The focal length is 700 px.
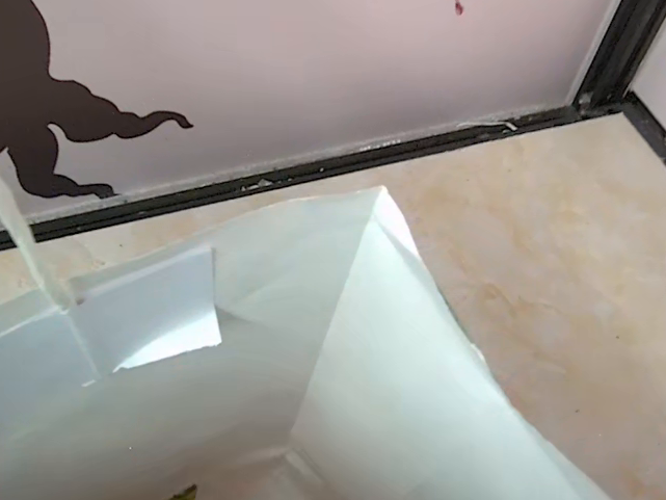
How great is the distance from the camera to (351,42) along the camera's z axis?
0.558 meters

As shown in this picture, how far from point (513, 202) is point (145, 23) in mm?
304

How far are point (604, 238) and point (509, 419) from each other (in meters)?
0.410

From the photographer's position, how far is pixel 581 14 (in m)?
0.627

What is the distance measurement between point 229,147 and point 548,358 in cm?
30.0

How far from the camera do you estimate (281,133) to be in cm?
60.2

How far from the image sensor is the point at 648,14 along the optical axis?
0.614 m

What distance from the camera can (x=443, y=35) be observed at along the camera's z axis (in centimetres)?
58.7

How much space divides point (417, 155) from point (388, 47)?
86 mm

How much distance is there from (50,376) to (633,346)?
0.429 m

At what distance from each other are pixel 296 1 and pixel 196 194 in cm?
17.5

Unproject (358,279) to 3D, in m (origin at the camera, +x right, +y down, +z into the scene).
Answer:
(0.007, 0.008, 0.202)

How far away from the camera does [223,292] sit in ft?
0.610

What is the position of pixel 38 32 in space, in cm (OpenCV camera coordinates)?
(-19.4, -13.3, 45.6)

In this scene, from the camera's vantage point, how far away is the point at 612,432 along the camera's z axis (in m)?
0.455

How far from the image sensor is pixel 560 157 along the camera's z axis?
0.600 metres

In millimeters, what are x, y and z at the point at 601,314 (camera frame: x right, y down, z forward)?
(192, 44, 509)

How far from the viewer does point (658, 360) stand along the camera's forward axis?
0.493 meters
